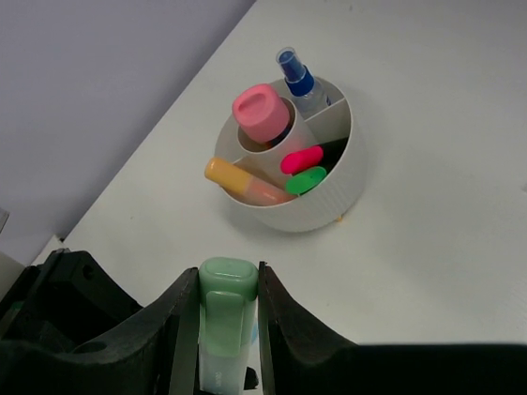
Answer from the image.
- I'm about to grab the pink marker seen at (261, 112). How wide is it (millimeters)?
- I'd estimate 39 millimeters.
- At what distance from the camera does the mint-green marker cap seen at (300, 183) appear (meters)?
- 0.31 meters or so.
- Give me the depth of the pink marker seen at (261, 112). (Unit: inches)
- Somewhere near 12 inches.
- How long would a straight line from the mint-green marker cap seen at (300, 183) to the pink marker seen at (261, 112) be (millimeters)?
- Close to 67 millimeters.
